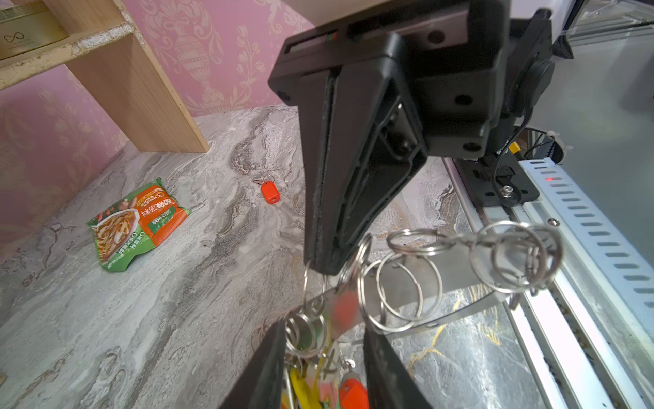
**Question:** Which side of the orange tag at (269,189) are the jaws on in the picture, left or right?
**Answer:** right

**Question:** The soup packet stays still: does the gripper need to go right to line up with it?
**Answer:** nope

